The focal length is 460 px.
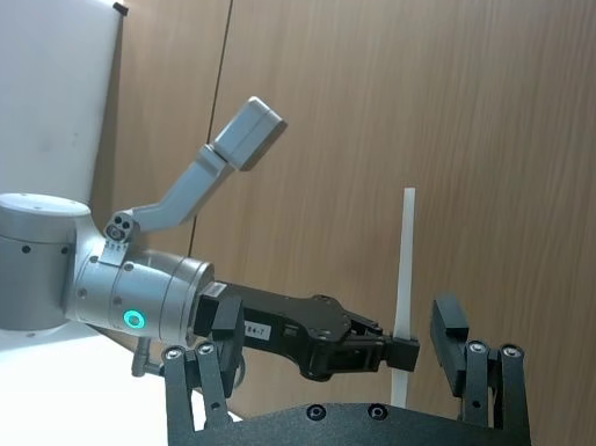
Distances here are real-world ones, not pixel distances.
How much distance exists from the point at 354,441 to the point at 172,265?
8.29 inches

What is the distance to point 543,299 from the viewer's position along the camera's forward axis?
17.29 inches

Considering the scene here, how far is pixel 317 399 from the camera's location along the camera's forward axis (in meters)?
0.60

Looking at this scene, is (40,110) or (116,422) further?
(40,110)

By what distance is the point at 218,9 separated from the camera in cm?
75.8

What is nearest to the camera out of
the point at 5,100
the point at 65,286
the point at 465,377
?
the point at 465,377

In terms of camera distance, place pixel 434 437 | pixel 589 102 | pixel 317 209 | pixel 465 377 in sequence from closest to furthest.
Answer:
pixel 434 437, pixel 465 377, pixel 589 102, pixel 317 209

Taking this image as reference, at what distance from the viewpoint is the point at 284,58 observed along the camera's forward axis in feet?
2.17

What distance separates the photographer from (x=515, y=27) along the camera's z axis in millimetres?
464

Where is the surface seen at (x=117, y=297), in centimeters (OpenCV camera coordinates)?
(-11.2, 4.6, 28.6)

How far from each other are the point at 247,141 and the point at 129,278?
113 millimetres

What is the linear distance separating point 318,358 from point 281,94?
1.579 feet

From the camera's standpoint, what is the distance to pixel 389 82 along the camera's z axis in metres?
0.55

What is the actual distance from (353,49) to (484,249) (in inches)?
12.07

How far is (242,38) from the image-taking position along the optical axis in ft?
2.36

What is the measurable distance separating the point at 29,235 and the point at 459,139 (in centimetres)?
41.8

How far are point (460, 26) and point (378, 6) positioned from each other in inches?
4.67

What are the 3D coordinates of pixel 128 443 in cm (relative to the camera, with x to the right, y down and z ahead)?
(-21.1, 27.4, 57.8)

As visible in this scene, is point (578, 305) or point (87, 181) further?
point (87, 181)

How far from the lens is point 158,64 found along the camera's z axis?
33.78 inches

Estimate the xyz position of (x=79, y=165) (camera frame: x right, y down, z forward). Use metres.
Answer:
(-0.453, -0.121, 0.949)

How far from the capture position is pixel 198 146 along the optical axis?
2.532 feet

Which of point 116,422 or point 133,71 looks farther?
point 133,71
